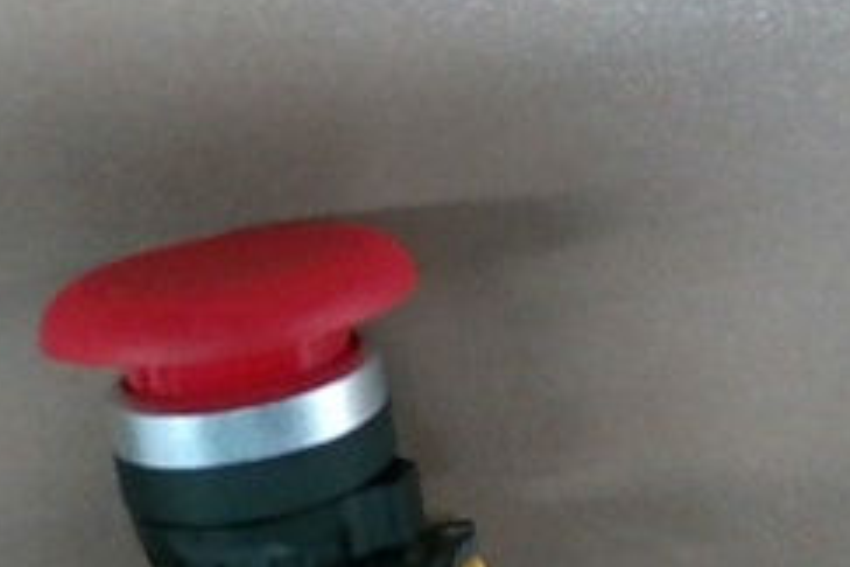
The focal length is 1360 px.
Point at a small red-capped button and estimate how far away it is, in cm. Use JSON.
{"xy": [232, 320], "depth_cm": 13.6}
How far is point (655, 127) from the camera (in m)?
0.158
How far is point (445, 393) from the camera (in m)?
0.163
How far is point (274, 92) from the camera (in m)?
0.158
